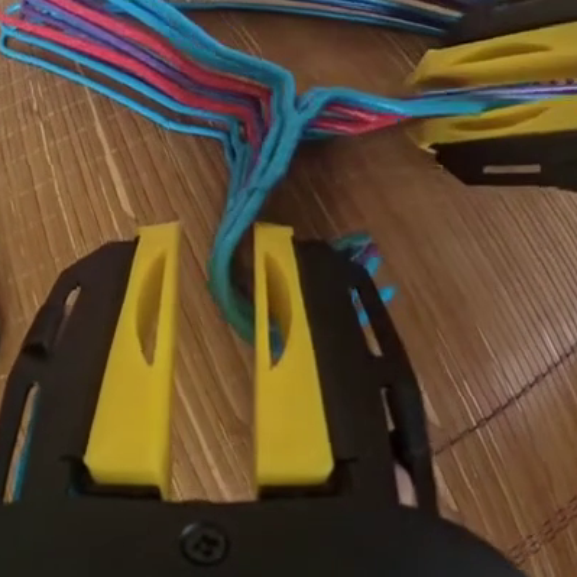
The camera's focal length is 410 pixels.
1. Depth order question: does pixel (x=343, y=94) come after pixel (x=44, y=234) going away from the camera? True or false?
False.
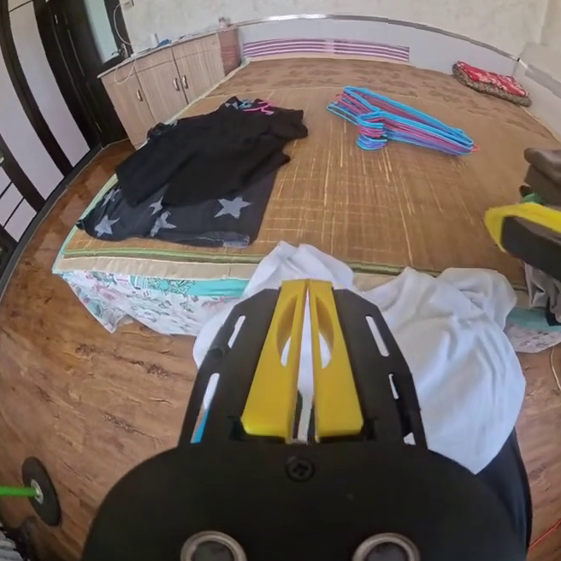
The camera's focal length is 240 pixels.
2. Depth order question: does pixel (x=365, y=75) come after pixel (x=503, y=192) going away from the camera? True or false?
True.
